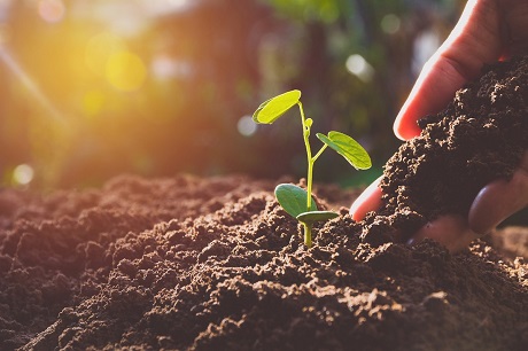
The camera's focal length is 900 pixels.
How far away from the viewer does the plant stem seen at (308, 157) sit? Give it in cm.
38 cm
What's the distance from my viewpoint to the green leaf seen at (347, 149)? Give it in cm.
37 cm
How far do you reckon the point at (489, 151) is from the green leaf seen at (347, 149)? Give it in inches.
2 in
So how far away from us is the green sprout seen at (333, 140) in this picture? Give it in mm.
368 mm
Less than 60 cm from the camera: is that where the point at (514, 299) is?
Yes
